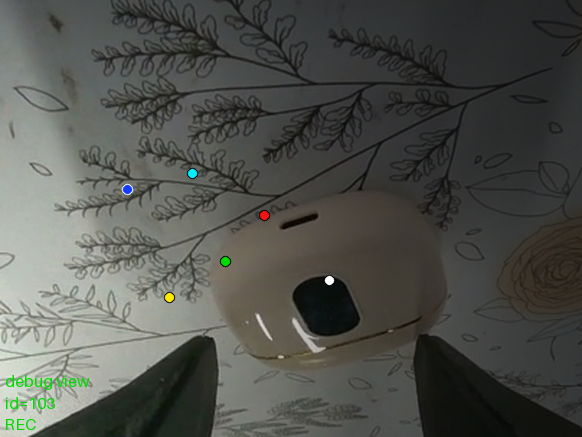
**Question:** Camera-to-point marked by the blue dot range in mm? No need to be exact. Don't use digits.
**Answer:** One hundred forty-four millimetres.

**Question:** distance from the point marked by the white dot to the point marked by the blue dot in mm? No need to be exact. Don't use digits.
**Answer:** Fifty-one millimetres.

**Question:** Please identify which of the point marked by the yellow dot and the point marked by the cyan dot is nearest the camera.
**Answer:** The point marked by the cyan dot.

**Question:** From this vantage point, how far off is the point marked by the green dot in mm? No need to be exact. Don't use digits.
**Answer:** One hundred forty-one millimetres.

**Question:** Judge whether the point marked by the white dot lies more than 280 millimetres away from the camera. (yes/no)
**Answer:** No.

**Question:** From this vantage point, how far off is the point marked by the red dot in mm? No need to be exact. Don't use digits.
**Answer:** One hundred fifty-one millimetres.

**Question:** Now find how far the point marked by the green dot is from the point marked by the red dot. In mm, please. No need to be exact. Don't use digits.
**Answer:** Sixteen millimetres.

